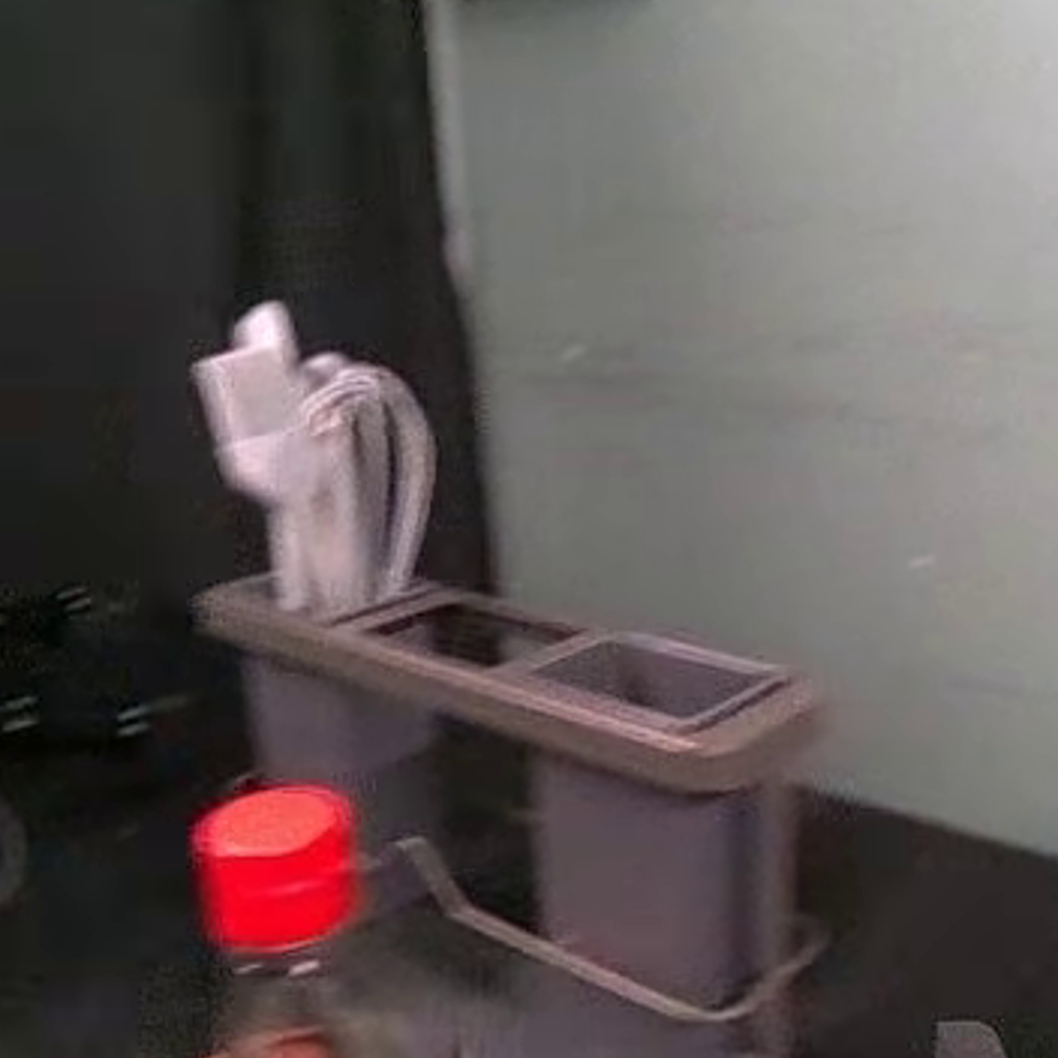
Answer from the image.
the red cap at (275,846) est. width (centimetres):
3.0
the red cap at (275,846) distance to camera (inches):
9.1
